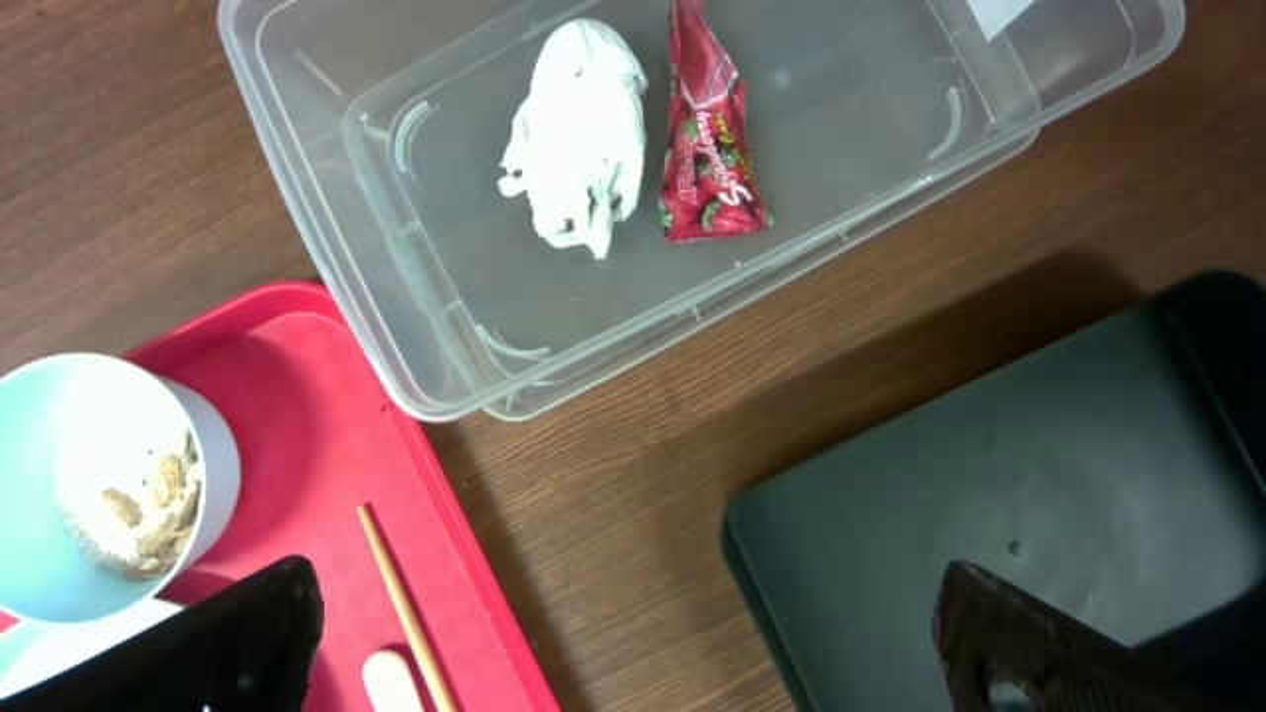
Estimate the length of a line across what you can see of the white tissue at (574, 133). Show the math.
Physical size: about 6.3 cm
Endpoints: (515, 116), (642, 153)
Size in pixels = sqrt((642 - 515)^2 + (153 - 116)^2) = 132 px
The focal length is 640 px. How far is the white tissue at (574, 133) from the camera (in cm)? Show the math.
Depth = focal length * physical size / size in pixels = 640 * 6.3 / 132 = 30.5 cm
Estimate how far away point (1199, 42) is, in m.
0.329
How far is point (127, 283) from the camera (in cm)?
33.5
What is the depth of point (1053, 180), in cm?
32.6
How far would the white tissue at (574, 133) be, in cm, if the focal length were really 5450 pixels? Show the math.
Depth = focal length * physical size / size in pixels = 5450 * 6.3 / 132 = 260.1 cm
